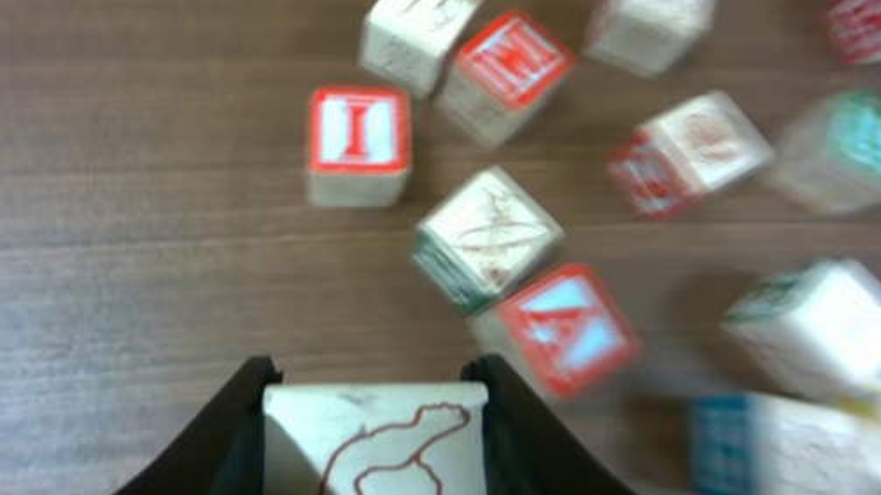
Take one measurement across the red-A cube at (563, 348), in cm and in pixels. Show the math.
True size ≈ 3.3 cm
Endpoints: (524, 288), (588, 386)
Apparent size = sqrt((588 - 524)^2 + (386 - 288)^2) = 117 px
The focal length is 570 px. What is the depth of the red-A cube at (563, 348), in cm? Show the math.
Depth = focal length * true size / apparent size = 570 * 3.3 / 117 = 16.1 cm
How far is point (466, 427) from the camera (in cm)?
8.1
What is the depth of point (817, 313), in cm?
17.5
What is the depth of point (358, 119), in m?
0.185
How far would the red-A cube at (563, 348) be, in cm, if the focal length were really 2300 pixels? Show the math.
Depth = focal length * true size / apparent size = 2300 * 3.3 / 117 = 64.9 cm
